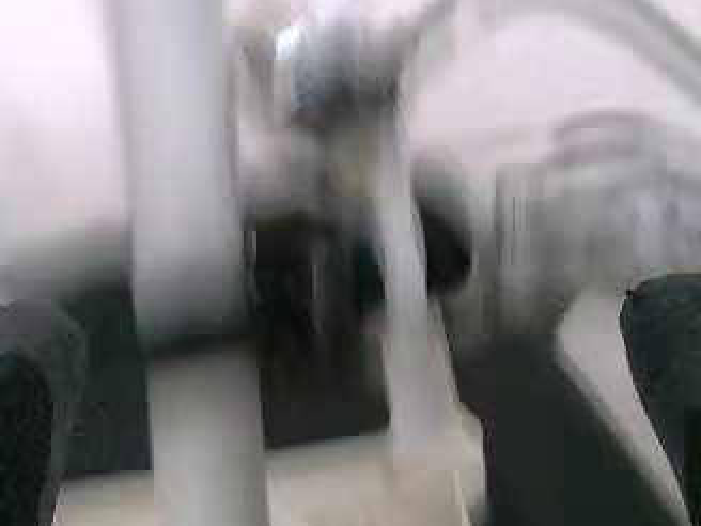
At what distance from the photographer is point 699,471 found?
85 millimetres

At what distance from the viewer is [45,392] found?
84mm

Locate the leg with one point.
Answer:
[174, 253]

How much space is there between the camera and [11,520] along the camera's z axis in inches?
2.92

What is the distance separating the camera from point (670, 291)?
0.099 m

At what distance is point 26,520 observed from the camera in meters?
0.077
